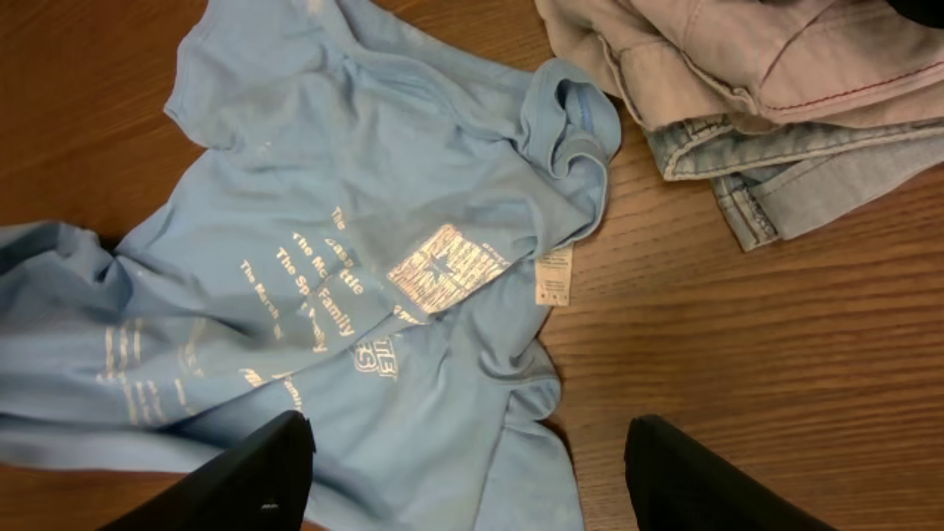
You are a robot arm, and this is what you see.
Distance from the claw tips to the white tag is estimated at 212 millimeters.
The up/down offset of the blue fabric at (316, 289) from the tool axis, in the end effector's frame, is 90 millimeters down.
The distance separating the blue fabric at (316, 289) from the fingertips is 276 millimeters.
